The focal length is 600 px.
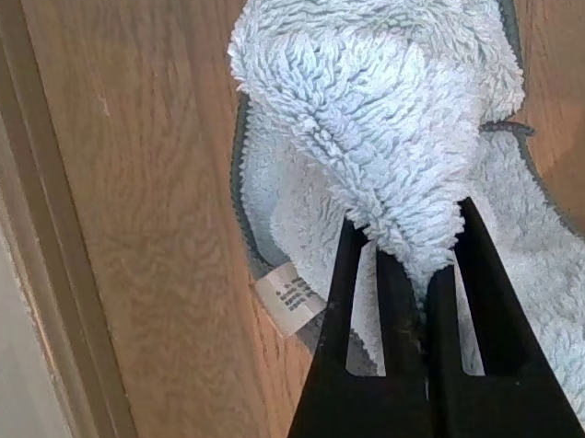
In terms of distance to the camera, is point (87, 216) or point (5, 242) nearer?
point (5, 242)

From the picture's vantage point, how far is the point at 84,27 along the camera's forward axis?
0.473 metres

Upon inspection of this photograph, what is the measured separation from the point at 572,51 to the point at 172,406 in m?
0.501

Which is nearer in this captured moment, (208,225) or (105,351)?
(208,225)

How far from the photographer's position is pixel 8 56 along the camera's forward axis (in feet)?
1.507

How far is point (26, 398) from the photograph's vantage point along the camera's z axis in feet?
1.608

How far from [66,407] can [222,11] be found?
1.179 ft

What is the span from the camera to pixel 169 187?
522 mm

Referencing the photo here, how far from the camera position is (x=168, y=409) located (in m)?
0.632

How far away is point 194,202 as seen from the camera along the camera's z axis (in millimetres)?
526

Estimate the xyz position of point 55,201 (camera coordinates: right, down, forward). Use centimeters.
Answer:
(-19.4, -1.4, 51.8)

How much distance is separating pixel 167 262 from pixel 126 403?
17.9cm

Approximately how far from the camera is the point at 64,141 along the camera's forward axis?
516 mm

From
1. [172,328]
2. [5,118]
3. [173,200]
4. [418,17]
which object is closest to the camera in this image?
[418,17]

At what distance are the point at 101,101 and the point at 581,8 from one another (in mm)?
373

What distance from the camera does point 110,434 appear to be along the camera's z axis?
604 millimetres

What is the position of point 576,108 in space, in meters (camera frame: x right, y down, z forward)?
(0.217, -0.085, 0.438)

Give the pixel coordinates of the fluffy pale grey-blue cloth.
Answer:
[374, 96]
